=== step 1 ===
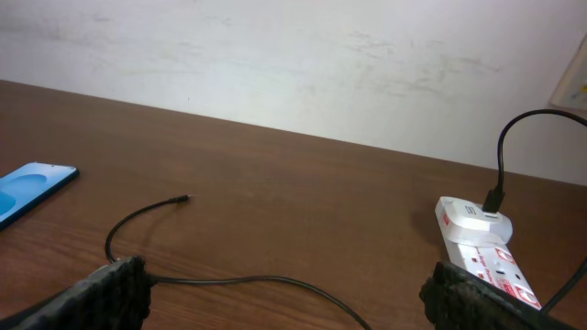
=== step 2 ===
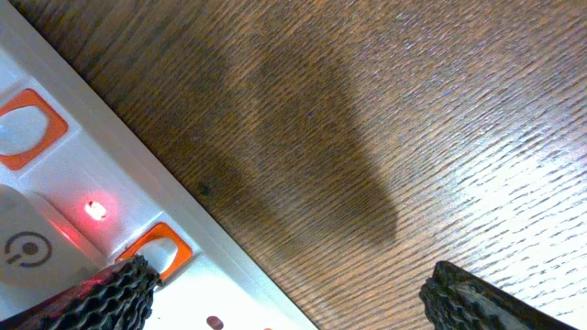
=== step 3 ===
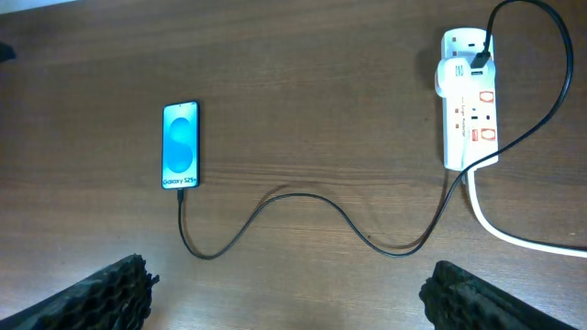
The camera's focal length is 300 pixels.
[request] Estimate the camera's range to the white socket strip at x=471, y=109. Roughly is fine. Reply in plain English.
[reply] The white socket strip at x=471, y=109 appears at a camera distance of 42 centimeters.
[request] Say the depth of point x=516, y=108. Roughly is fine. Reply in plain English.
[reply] Seen from the camera, point x=516, y=108 lies at a depth of 43 centimeters.
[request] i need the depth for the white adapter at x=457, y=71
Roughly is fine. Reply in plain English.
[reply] Measured from the camera, the white adapter at x=457, y=71 is 40 centimeters away.
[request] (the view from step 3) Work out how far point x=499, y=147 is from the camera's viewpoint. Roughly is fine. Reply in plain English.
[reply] Relative to the camera, point x=499, y=147 sits at a depth of 42 centimeters.
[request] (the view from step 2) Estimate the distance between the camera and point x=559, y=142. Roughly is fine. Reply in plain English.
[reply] The picture puts point x=559, y=142 at a depth of 9 centimeters.
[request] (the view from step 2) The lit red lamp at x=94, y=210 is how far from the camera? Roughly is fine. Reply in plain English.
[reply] The distance from the camera to the lit red lamp at x=94, y=210 is 9 centimeters.
